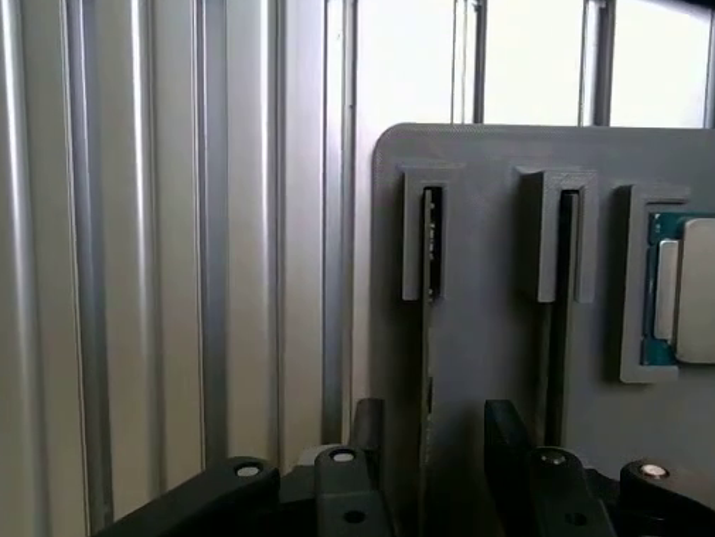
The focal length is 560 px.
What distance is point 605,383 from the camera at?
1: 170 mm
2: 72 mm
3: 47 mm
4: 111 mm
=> 1
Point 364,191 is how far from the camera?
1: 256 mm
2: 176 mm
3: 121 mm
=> 2
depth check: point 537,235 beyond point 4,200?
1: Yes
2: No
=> 2
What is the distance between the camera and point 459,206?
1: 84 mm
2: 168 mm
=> 2
